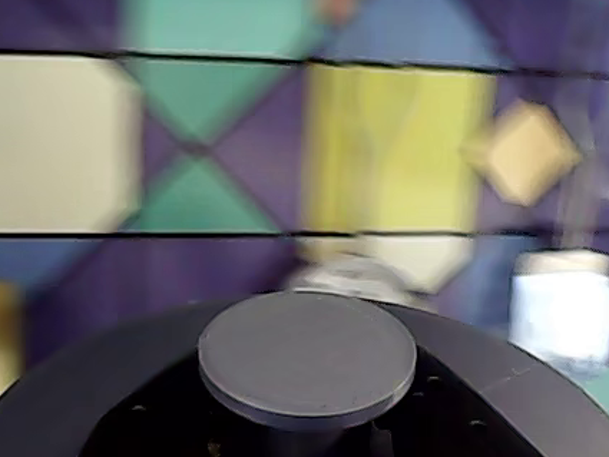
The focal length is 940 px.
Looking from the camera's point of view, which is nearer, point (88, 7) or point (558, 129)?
point (88, 7)

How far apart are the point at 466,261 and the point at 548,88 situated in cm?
6.6

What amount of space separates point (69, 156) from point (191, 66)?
4.6cm

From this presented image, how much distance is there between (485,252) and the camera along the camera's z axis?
1.089 ft

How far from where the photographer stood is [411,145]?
31.0 centimetres

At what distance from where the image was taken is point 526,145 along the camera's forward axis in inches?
12.58

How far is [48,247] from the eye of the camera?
291mm

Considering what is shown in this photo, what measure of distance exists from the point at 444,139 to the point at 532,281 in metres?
0.060

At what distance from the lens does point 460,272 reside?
333mm

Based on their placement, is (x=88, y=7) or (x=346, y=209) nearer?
(x=88, y=7)

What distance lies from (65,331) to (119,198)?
49 millimetres

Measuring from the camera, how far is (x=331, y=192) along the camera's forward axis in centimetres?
30.9

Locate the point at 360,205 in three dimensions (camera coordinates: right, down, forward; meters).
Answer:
(0.019, -0.008, 0.313)

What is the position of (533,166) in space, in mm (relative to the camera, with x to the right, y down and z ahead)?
(79, -21, 323)

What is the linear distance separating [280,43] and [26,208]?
0.092 meters

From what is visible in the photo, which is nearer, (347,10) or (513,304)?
(347,10)

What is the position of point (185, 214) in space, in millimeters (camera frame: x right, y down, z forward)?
(-38, -5, 298)

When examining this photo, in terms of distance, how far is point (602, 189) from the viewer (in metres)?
0.333

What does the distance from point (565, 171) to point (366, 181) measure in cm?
7.3

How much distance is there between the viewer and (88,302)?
30.1cm

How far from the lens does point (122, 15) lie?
26.9 cm
